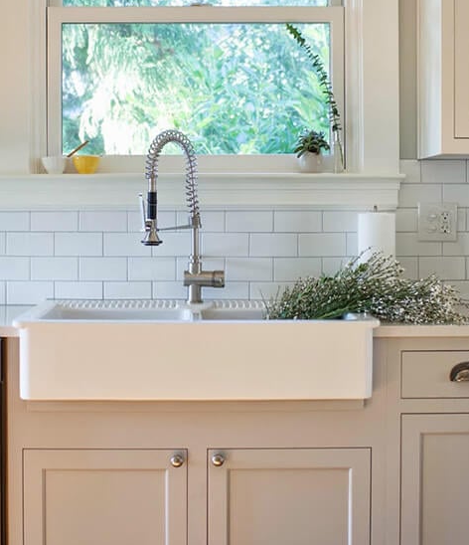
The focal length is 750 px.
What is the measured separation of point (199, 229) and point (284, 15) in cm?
79

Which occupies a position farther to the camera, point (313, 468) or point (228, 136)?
point (228, 136)

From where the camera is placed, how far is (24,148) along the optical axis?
2.37 m

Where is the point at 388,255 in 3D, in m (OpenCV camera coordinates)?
(0.47, -0.05, 2.32)

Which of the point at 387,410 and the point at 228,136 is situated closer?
the point at 387,410

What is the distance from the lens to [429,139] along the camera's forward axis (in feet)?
7.68

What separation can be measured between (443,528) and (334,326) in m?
0.63

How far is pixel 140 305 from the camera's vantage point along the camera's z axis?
7.60 feet

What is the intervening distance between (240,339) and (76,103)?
3.66 feet

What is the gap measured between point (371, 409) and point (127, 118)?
124 centimetres

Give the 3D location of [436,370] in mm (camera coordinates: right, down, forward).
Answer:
(521, 251, 1969)

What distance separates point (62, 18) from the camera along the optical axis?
2.42 m

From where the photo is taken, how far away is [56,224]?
2.44 m

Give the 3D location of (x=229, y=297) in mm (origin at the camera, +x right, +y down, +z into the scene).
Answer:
(-19, 82, 2453)

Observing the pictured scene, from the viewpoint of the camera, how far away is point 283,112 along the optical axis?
252 cm

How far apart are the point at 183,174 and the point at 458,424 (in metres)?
1.12

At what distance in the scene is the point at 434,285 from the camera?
2.04 meters

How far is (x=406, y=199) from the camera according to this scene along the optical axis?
8.19ft

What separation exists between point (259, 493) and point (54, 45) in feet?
5.07

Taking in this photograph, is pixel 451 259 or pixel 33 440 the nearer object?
pixel 33 440

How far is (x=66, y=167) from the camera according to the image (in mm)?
2433
